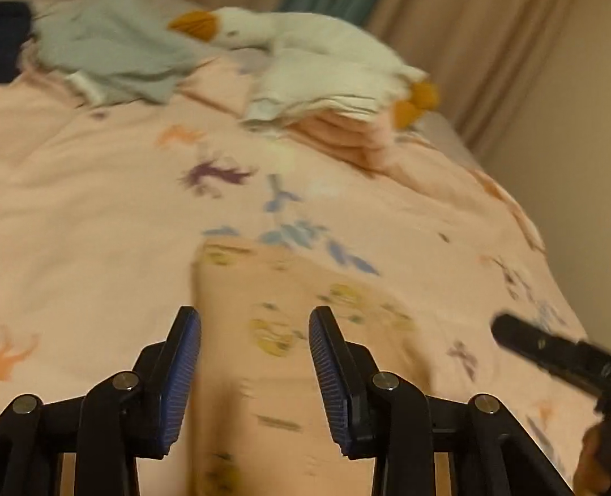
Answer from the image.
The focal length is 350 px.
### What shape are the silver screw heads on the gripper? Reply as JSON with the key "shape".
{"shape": "round"}

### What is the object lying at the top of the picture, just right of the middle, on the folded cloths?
A white plush goose or duck

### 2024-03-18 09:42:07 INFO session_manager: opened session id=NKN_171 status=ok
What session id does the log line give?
The session id in the log line is NKN_171.

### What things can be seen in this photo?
There is a bed with a printed peach cover, a folded peach cloth with yellow prints, a plush bird, some other cloths, a curtain and black gripper jaws.

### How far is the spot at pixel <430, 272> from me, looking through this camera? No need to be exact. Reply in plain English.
Estimated at 0.51 meters.

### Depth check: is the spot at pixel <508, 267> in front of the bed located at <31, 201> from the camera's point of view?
nope

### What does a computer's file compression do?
It makes files take up less storage space by encoding their data more efficiently.

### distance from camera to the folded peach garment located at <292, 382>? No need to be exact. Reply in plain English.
Close to 0.23 meters.

